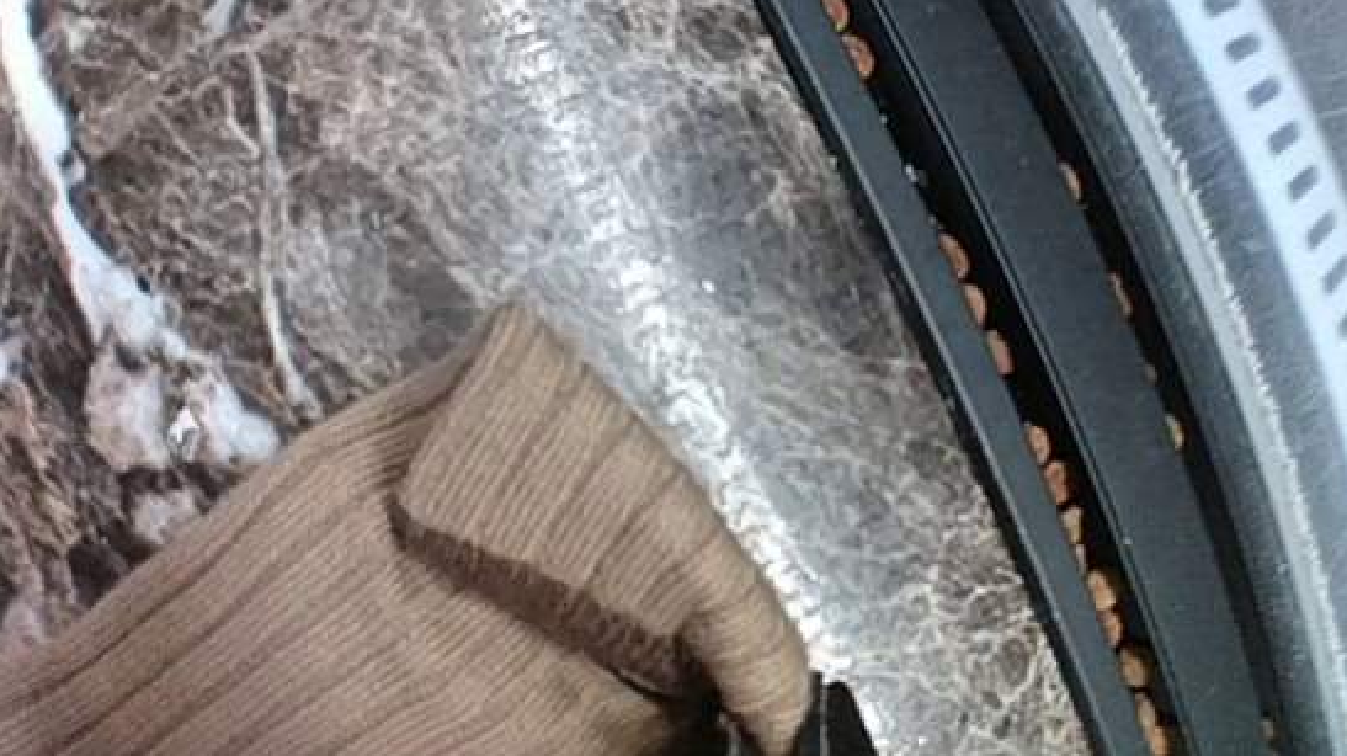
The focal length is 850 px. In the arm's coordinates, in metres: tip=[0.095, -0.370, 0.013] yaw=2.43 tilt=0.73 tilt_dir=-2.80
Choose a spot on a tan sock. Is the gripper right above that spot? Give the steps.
Tan sock: at (412, 651)
Where the gripper would land: (762, 707)
Gap right in the image ≈ -0.042 m
Gap up in the image ≈ 0.011 m
Image right, in the arm's axes = (cos(yaw), sin(yaw)) = (cos(2.43), sin(2.43)) = (-0.757, 0.653)
Image up, in the arm's axes = (-sin(yaw), cos(yaw)) = (-0.653, -0.757)
Move = gap right * image right + gap up * image up = -0.042 * (-0.757, 0.653) + 0.011 * (-0.653, -0.757) = (0.025, -0.036) m
Goal = tip + move = (0.095, -0.370) + (0.025, -0.036) = (0.120, -0.406) m
Length of the move = sqrt(0.025^2 + (-0.036)^2) = 0.044 m
Lined up (within 0.02 m)? 0.044 >= 0.02, so no
